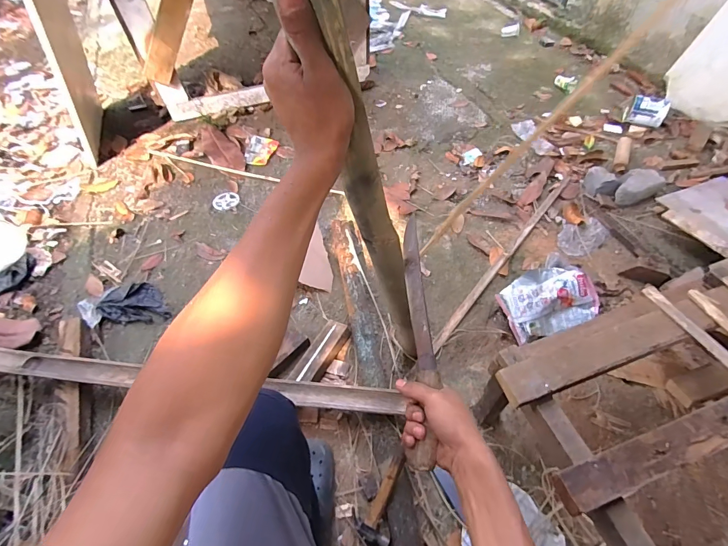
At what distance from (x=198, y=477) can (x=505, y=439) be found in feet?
2.645

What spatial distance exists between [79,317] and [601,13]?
2.654 metres

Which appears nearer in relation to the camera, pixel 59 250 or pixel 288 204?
pixel 288 204

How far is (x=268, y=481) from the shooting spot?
39.5 centimetres

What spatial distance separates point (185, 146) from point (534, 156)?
1456mm

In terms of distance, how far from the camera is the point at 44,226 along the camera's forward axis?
130.7 cm

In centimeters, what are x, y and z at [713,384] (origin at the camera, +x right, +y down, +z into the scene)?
(79.8, 25.5, 84.0)

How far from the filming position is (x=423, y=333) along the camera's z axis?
1.668ft

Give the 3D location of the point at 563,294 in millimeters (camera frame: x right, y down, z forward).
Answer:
(528, 56, 971)

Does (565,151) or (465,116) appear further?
(465,116)

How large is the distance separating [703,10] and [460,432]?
6.829ft

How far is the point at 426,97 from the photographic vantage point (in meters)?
1.794

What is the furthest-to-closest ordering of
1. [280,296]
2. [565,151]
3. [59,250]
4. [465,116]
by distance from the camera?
1. [465,116]
2. [565,151]
3. [59,250]
4. [280,296]

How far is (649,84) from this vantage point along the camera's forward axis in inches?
65.56

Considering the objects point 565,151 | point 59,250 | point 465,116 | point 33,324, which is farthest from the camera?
point 465,116

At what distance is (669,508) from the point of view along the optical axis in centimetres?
78.0

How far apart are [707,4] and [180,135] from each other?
225.5cm

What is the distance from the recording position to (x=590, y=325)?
76.9 centimetres

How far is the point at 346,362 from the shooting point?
1.002 meters

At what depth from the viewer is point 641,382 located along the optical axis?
0.922m

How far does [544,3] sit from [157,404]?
2.816m

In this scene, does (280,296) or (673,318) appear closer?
(280,296)

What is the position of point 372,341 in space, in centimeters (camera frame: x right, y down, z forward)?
(2.2, 18.2, 97.9)
